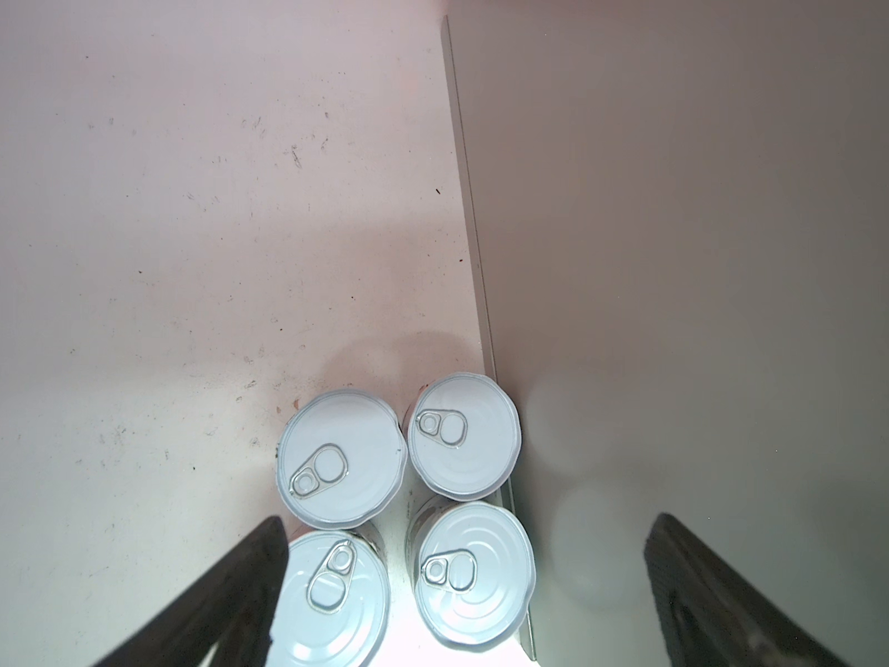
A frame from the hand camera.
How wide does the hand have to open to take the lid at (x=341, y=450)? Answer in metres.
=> 0.073
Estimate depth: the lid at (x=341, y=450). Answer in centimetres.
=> 22.1
